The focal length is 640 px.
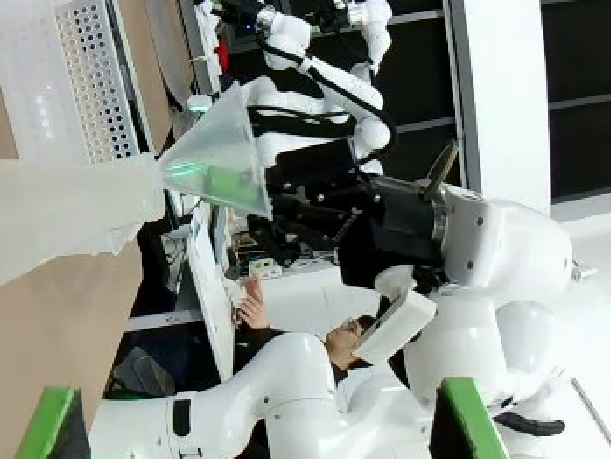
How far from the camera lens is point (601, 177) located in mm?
4873

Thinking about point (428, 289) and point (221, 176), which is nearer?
point (221, 176)

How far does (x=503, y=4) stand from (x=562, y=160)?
1.41 metres

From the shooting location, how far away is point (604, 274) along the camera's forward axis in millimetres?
4297

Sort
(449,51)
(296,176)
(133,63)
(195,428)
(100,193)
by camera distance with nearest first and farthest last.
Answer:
(100,193) → (296,176) → (195,428) → (133,63) → (449,51)

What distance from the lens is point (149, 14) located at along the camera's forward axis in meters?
1.97

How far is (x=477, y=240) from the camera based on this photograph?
1.463ft

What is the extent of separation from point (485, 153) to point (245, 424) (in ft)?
13.10

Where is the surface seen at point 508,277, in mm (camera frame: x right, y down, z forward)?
(165, 39, 497)

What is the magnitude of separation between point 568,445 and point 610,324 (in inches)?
41.62

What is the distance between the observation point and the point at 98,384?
0.68 meters

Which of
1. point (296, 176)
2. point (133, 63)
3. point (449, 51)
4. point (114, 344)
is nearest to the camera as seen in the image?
point (296, 176)

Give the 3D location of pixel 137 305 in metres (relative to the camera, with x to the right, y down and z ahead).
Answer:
(-0.674, 0.309, 2.478)

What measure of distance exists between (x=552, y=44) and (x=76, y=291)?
4393mm

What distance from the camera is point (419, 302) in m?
0.42

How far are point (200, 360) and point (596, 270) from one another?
3021mm

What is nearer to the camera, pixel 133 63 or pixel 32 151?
pixel 32 151

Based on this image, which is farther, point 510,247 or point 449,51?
point 449,51

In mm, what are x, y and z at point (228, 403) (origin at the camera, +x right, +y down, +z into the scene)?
(-109, 252, 887)

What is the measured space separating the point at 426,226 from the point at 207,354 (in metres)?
2.11

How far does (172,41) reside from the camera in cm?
236.9

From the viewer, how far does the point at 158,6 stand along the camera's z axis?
2.18m

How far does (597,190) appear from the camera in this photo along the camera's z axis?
4.92m
